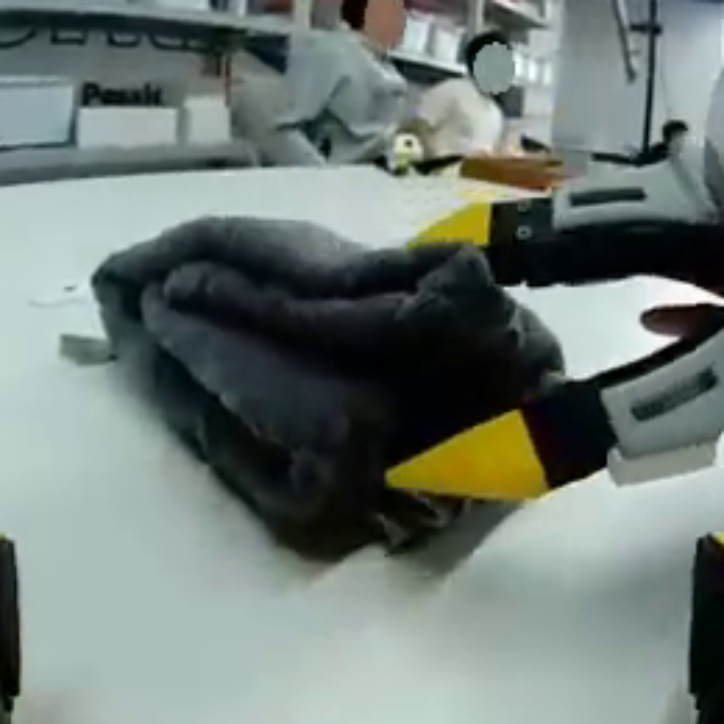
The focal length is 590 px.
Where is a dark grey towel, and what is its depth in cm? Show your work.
Location: (304, 355)
Opposite edges: (207, 458), (431, 246)
Size in pixels = sqrt((431 - 207)^2 + (458 - 246)^2) = 308 px
Real size ≈ 10.9 cm
Depth = focal length * real size / size in pixels = 590 * 10.9 / 308 = 20.9 cm
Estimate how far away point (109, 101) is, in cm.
257.4
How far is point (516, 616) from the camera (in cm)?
15.4
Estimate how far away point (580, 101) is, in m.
5.534
